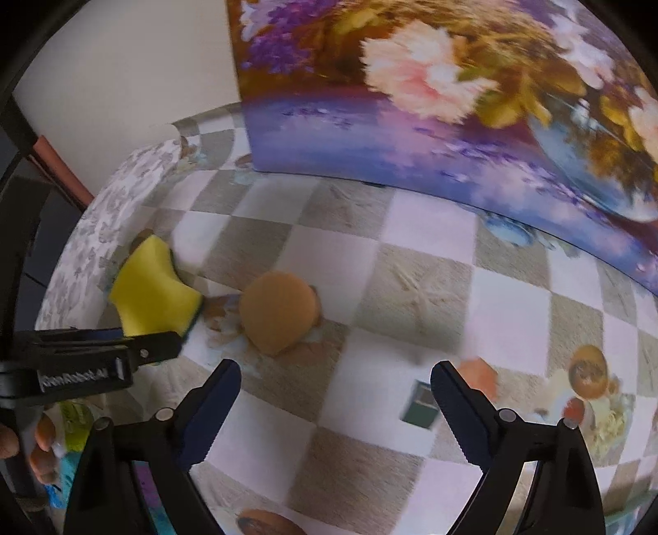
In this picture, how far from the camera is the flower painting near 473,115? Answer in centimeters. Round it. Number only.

12

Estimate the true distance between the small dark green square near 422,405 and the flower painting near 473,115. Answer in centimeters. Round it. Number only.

18

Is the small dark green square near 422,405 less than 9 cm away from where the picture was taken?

No.

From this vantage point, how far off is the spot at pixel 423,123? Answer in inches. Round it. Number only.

5

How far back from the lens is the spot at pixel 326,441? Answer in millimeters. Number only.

124

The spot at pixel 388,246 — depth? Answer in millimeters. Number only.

166

